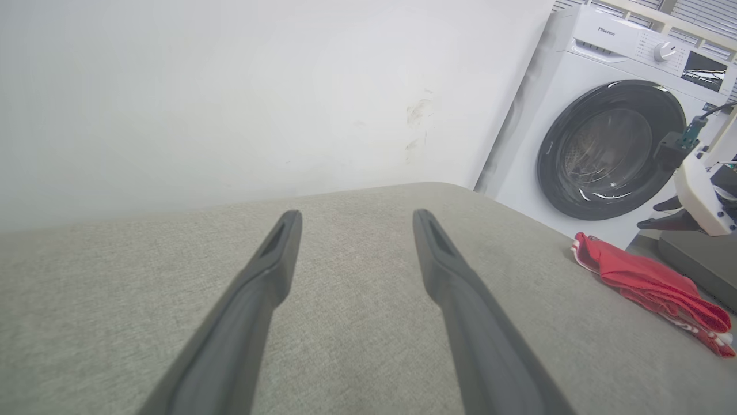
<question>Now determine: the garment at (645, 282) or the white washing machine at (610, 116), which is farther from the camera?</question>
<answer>Looks like the white washing machine.</answer>
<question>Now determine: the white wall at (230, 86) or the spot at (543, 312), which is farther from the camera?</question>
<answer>Looks like the white wall at (230, 86).</answer>
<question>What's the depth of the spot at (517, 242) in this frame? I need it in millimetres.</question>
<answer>The depth is 393 millimetres.</answer>
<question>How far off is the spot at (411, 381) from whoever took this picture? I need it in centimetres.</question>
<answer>Its depth is about 16.4 centimetres.</answer>
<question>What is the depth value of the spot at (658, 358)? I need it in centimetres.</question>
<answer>Roughly 24.2 centimetres.</answer>
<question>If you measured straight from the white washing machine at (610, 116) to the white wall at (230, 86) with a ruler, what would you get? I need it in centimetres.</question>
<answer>They're about 111.5 centimetres apart.</answer>
